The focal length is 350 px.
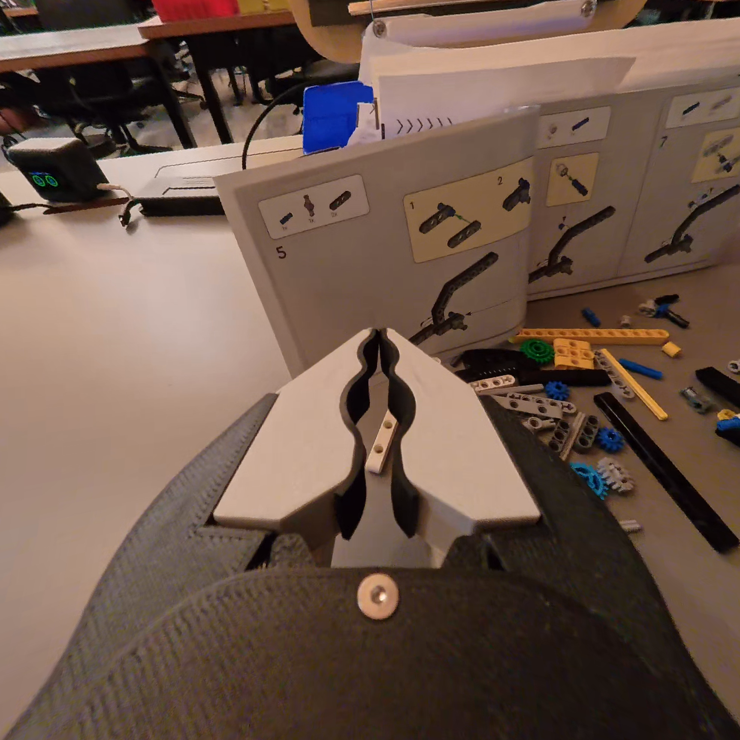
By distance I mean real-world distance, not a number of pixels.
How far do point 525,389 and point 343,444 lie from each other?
0.17 metres

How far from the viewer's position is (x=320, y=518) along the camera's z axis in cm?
6.8

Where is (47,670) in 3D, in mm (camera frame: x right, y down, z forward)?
(-134, 125, 153)

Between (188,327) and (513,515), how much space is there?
0.28 metres

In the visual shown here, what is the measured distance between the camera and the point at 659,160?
8.55 inches

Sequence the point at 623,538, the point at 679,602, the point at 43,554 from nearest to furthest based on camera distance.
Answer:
the point at 623,538
the point at 679,602
the point at 43,554

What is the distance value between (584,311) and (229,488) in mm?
268

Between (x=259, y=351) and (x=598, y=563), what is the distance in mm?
239

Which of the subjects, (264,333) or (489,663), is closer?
(489,663)

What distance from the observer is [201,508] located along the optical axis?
0.224 feet

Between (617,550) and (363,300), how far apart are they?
0.17 m

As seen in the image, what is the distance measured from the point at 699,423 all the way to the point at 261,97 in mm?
2823

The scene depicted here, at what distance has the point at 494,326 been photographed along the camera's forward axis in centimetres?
22.6

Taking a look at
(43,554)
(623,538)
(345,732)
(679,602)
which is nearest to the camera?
(345,732)

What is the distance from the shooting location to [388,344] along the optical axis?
0.12 meters

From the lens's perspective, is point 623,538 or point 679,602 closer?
point 623,538

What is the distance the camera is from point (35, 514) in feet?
0.65

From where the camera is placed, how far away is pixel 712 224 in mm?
249

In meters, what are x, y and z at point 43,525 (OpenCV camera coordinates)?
(-0.172, 0.081, 0.193)

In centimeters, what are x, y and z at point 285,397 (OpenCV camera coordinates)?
(-2.3, 0.7, 9.5)

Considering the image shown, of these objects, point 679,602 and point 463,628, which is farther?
point 679,602

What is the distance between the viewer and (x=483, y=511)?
0.07m

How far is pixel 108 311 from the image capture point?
0.997 feet
